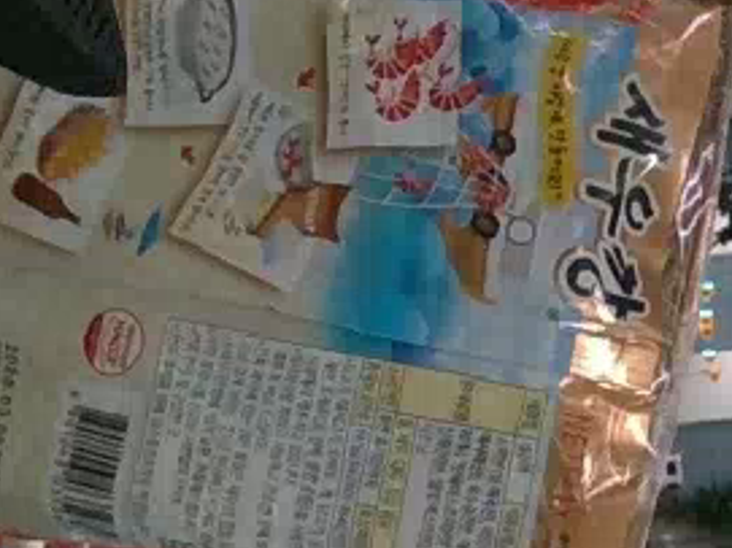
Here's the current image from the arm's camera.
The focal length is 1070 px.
In this photo, of the point at 136,95 and the point at 644,322, the more distant one is the point at 136,95.
The depth of the point at 447,160 is 24.1 cm.
From the lens, the point at 484,357 is about 22.8 cm away.
